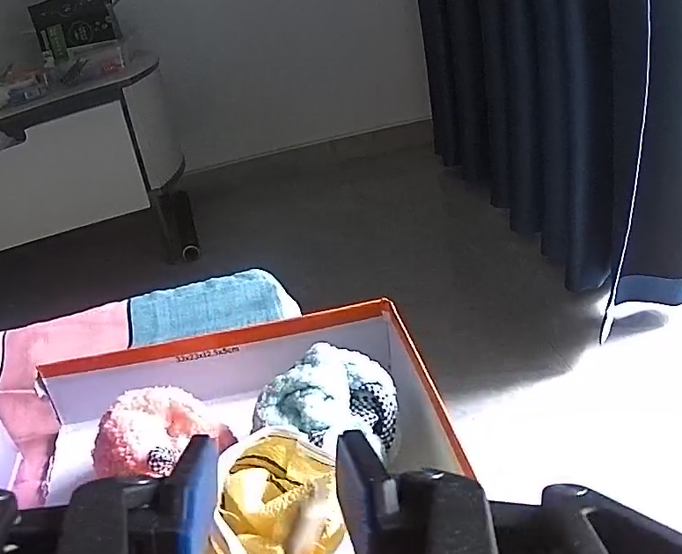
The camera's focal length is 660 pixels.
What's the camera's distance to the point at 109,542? 72 mm
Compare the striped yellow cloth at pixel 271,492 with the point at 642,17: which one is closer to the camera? the striped yellow cloth at pixel 271,492
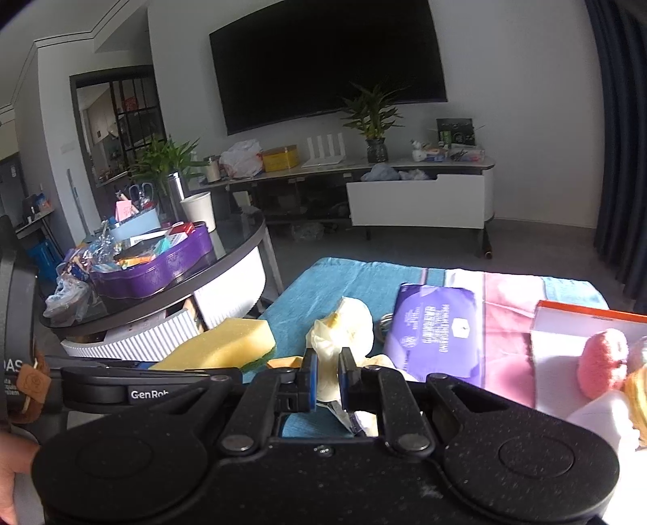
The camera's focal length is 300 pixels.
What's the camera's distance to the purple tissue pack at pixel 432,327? 286 mm
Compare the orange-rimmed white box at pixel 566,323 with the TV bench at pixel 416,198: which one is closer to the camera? the orange-rimmed white box
